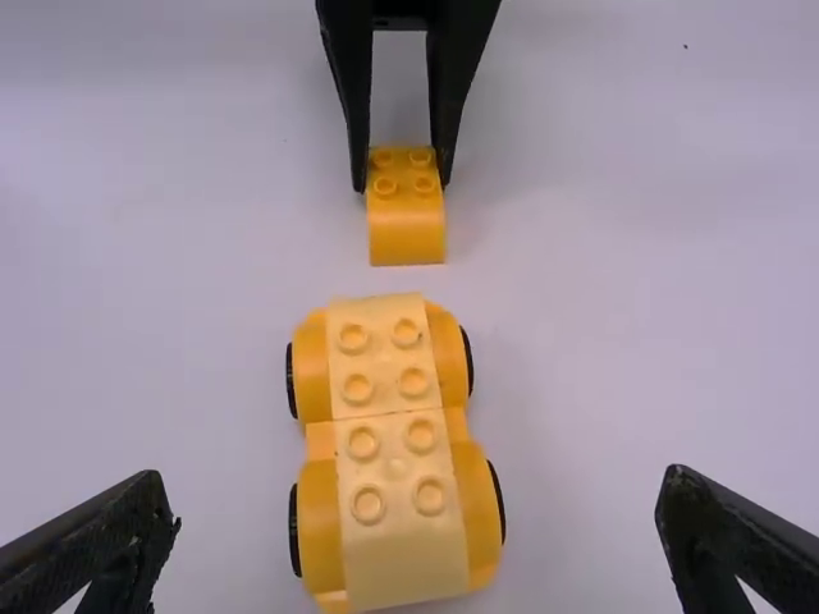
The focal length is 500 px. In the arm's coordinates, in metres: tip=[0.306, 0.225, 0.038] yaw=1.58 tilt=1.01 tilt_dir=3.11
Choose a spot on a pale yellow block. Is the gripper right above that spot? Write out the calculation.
Pale yellow block: at (405, 555)
Going straight down, the gripper lands at: (404, 532)
Gap right in the picture ≈ 0.000 m
Gap up in the picture ≈ -0.006 m
Picture right, in the arm's axes = (cos(yaw), sin(yaw)) = (cos(1.58), sin(1.58)) = (-0.009, 1.000)
Picture up, in the arm's axes = (-sin(yaw), cos(yaw)) = (-1.000, -0.009)
Move = gap right × picture right + gap up × picture up = 0.000 × (-0.009, 1.000) + (-0.006) × (-1.000, -0.009) = (0.006, 0.000) m
Target = tip + move = (0.306, 0.225) + (0.006, 0.000) = (0.312, 0.225) m
Distance to move = √(0.006² + 0.000²) = 0.006 m
Lined up (within 0.02 m)? 0.006 < 0.02, so yes
